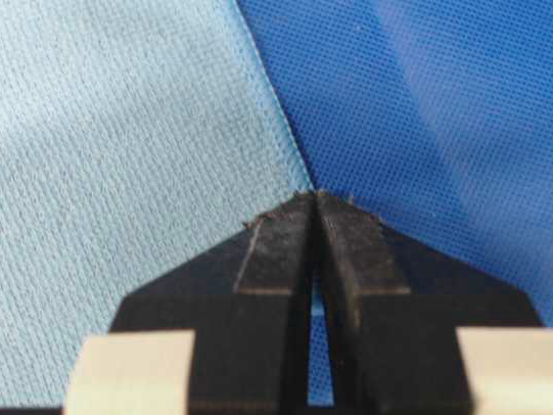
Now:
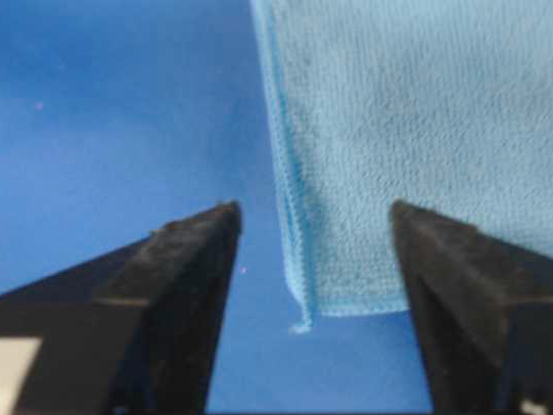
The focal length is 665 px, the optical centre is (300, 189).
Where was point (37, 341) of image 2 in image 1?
on the gripper
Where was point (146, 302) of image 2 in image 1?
on the gripper
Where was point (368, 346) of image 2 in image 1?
out of view
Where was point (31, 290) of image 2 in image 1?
on the gripper
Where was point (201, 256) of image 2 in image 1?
on the gripper
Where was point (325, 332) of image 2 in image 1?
out of view
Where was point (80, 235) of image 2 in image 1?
out of view
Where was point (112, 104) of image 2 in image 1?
out of view
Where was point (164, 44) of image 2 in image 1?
out of view
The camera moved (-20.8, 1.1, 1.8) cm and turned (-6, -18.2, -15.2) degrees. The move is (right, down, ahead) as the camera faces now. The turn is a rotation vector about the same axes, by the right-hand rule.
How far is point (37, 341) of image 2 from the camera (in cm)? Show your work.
Same point in image 1: it moves with the camera, so can't triangulate
Depth by eye ≈ 7.8 cm
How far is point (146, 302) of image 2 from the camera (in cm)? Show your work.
Same point in image 1: it moves with the camera, so can't triangulate
Depth by eye ≈ 8.8 cm
